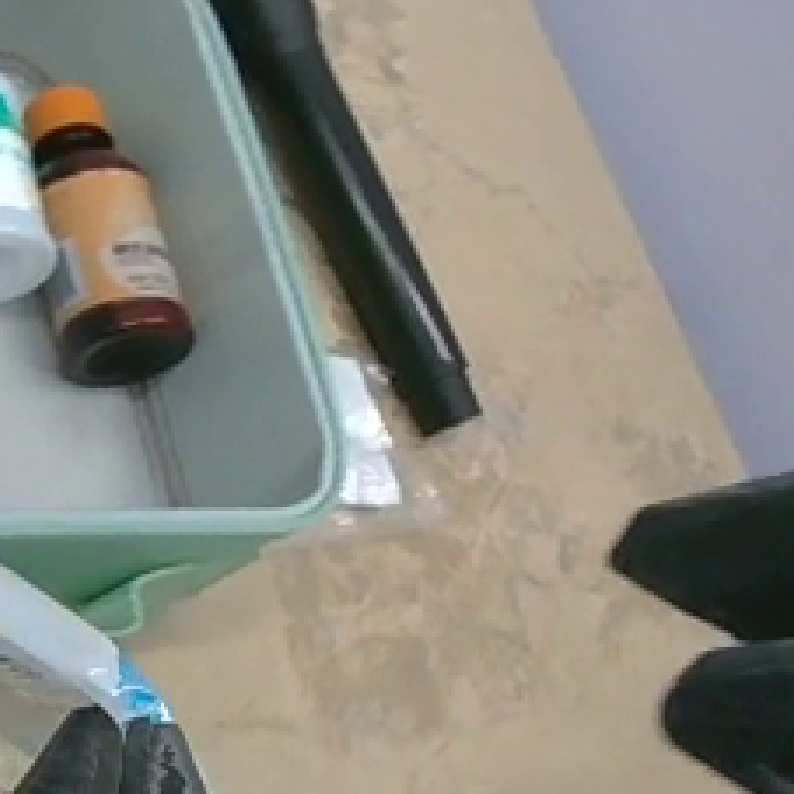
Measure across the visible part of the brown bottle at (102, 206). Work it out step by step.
Actual span ≈ 10.4 cm
Endpoints: (83, 89), (132, 382)
Span in the image = √((132 − 83)² + (382 − 89)²) = 297 px
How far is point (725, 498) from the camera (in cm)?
23.1
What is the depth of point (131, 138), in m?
0.477
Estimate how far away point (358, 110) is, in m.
0.663
